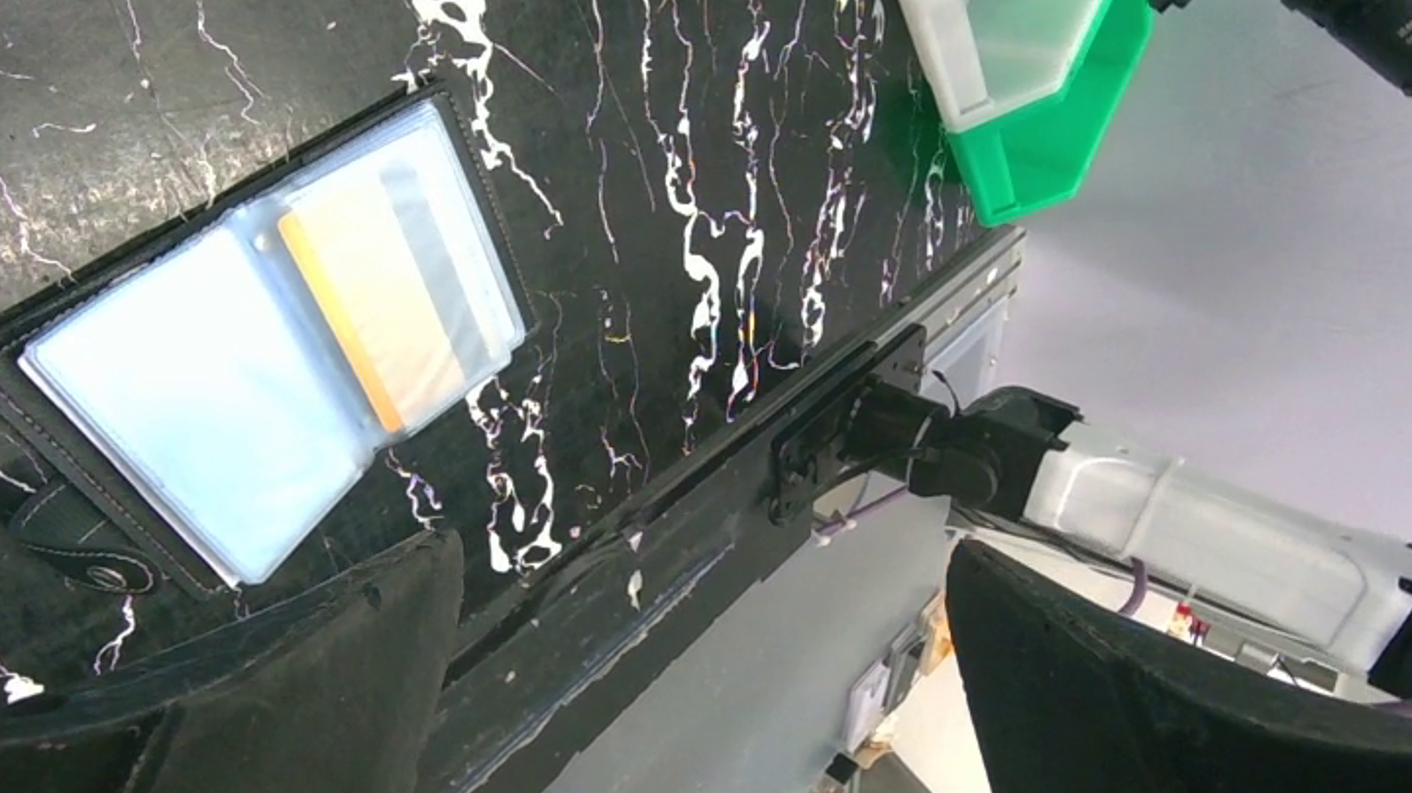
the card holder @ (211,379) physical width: 10 centimeters
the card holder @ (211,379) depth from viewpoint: 24 centimeters
